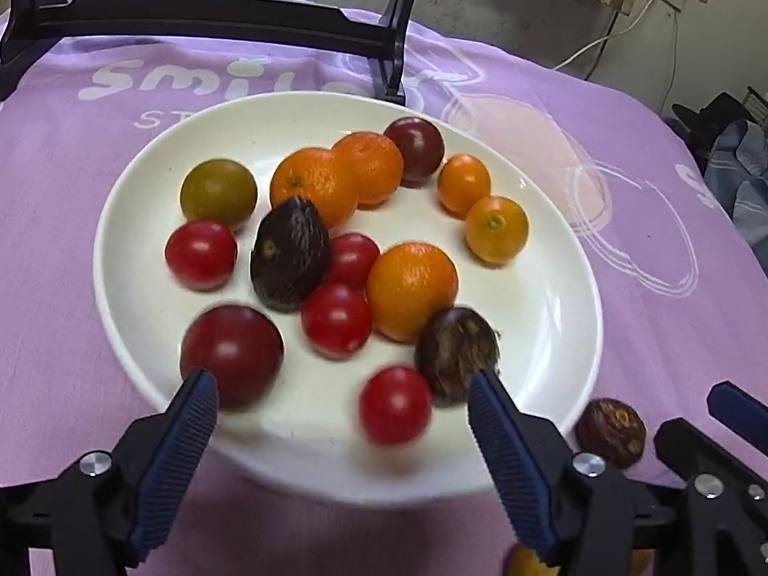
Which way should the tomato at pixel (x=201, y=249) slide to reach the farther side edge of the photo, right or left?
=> right
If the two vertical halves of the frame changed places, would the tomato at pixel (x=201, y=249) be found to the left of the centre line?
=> no
